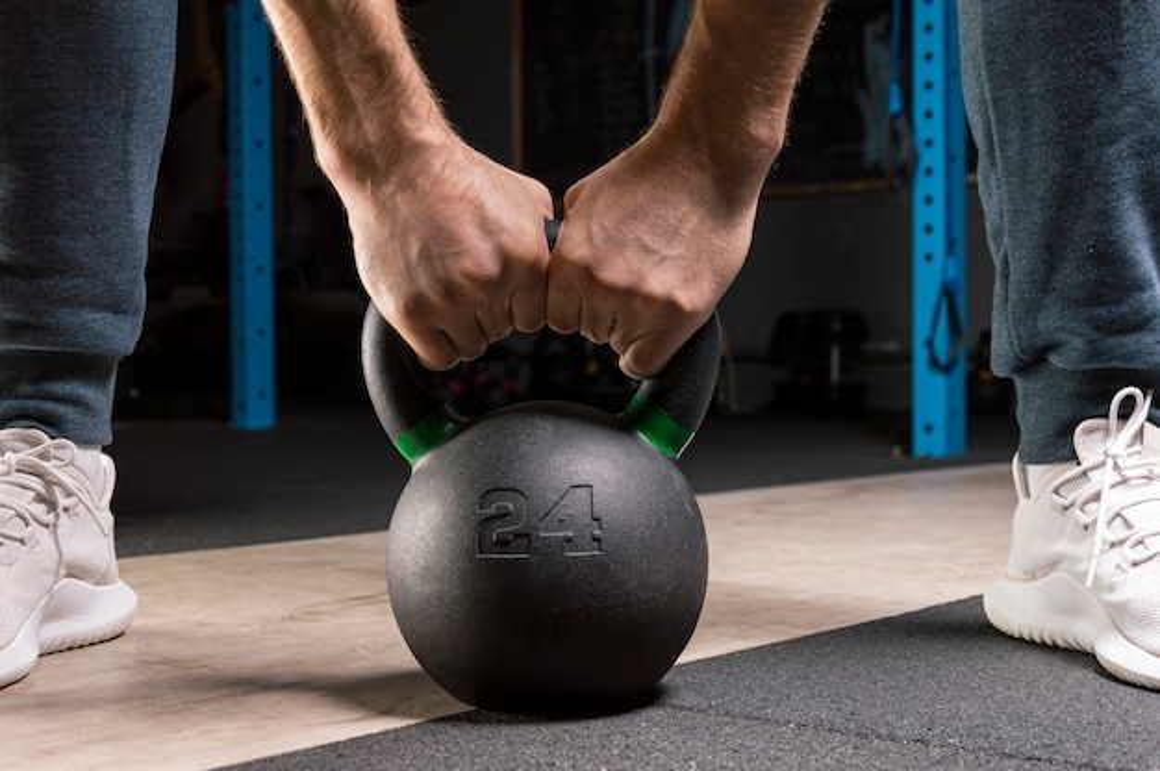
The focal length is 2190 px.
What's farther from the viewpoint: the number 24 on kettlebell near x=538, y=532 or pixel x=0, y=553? Pixel x=0, y=553.
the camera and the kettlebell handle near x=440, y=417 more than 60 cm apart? Yes.
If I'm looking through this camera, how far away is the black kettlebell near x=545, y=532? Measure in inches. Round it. 47 in.
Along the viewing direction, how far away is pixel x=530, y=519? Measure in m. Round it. 1.21 m.
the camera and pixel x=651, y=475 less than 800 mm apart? No.
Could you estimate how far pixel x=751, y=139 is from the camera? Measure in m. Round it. 1.24 m.
